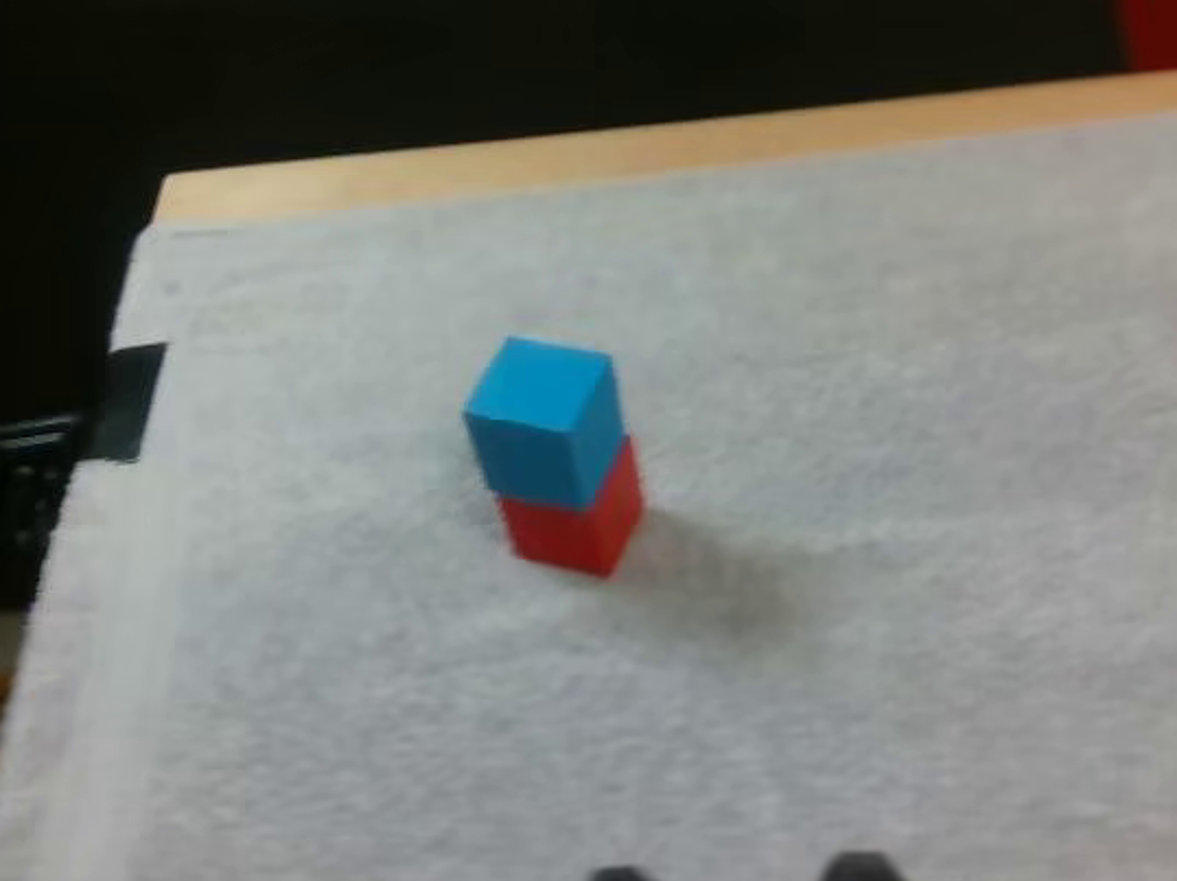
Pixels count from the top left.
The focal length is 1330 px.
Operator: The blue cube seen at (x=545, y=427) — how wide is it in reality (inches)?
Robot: roughly 2.2 inches
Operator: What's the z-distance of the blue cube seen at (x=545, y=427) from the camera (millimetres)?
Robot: roughly 428 millimetres
